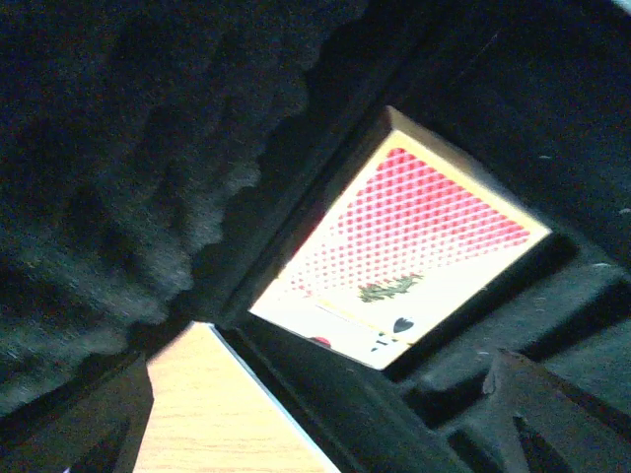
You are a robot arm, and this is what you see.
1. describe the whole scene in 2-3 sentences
A small rectangular box, white and red with a repeating pattern and some small printed pictures at one end, rests in a black container. Bumpy black foam fills the left side, and dark slots or recesses show on the right. A light wood surface is visible at the lower left, and the dark gripper tips poke in at the bottom corners.
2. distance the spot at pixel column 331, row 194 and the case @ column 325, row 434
5.0 inches
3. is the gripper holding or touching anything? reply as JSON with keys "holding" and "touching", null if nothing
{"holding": null, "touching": null}
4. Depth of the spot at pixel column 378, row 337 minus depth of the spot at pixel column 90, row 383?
The spot at pixel column 378, row 337 is 3.2 inches farther back.
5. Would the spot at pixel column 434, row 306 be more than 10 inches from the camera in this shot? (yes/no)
No.
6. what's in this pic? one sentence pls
A small box with a red patterned top sits in a black foam-lined case, with a light wood surface visible at the bottom left.
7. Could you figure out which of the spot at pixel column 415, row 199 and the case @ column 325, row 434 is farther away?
The case @ column 325, row 434 is further.
